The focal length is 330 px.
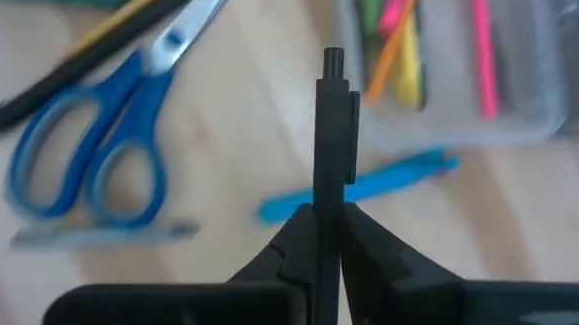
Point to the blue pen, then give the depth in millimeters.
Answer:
(366, 183), 197 millimeters

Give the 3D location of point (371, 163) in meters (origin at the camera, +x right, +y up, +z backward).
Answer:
(0.053, -0.001, -0.209)

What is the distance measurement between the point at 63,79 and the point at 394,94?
193 millimetres

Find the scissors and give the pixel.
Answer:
[91,143]

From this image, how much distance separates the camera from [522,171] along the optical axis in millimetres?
232

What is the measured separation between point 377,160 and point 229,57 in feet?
0.37

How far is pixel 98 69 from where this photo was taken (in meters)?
0.18

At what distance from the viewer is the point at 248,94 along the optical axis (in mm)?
196

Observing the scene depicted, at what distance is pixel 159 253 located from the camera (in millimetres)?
180

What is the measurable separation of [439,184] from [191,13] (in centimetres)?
19.1

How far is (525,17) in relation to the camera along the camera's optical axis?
0.20m

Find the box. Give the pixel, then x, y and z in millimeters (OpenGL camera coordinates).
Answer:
[442, 69], at (105, 63, -219)

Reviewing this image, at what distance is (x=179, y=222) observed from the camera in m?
0.18

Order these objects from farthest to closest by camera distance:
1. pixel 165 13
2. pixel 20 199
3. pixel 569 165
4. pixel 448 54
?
pixel 569 165, pixel 448 54, pixel 165 13, pixel 20 199

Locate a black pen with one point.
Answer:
(333, 129)

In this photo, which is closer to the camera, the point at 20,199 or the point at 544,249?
the point at 20,199

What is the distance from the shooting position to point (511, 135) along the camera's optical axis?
0.756ft

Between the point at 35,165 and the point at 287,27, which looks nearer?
the point at 35,165

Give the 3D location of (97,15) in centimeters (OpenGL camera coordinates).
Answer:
(-10.9, 8.3, -18.3)

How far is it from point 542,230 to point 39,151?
327 mm

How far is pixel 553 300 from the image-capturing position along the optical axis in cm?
3.5
